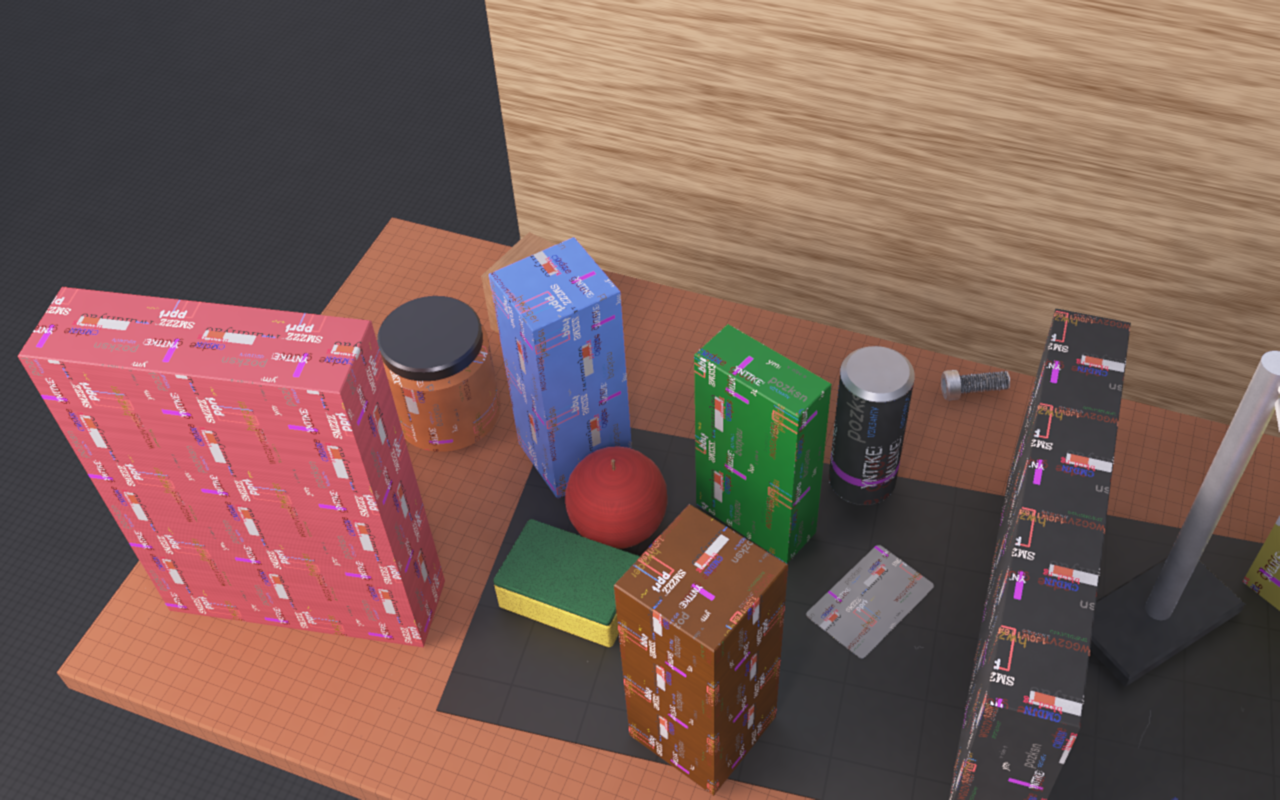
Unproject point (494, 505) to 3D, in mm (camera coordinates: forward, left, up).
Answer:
(1064, 116, -84)

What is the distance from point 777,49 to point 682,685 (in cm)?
71.1

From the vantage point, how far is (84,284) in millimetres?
2362

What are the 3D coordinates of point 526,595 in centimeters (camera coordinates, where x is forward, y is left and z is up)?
(96.6, 8.2, -14.2)

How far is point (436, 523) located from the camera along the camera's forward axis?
1055mm

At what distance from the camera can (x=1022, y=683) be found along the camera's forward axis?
740 mm

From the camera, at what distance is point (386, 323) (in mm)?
1055

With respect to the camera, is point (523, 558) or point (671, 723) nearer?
point (671, 723)

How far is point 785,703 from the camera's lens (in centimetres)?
94.0

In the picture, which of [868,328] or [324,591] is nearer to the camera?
[324,591]

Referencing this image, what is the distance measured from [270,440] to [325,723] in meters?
0.25

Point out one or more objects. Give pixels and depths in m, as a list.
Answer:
- box (701, 645): 0.754 m
- card (870, 601): 0.989 m

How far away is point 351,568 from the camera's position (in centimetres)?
91.2

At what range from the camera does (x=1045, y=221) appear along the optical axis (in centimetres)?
132.4

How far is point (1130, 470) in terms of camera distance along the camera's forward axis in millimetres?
1060

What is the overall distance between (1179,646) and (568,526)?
455 millimetres

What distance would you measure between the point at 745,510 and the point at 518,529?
0.18 meters

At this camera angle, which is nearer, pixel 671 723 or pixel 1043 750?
pixel 1043 750
